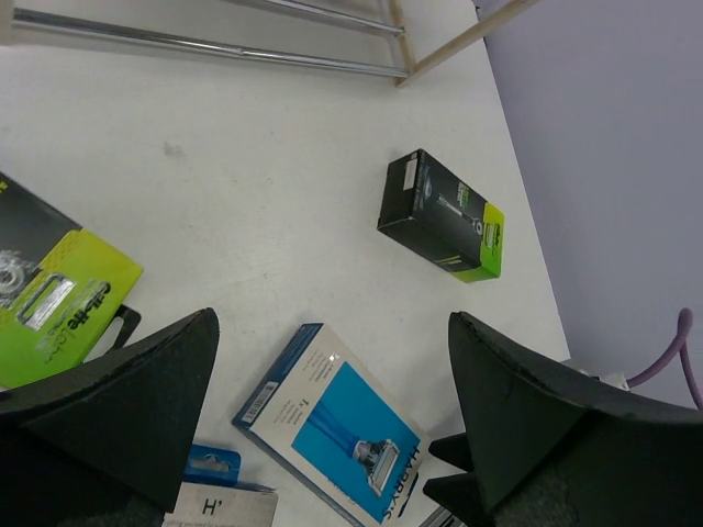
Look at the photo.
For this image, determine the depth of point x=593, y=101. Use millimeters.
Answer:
about 723 mm
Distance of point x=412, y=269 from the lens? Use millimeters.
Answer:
about 543 mm
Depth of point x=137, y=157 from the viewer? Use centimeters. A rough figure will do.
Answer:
about 35 cm
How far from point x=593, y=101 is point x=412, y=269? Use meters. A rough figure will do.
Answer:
about 0.47 m
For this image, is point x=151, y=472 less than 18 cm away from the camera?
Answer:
yes
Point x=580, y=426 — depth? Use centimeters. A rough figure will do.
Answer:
about 7 cm
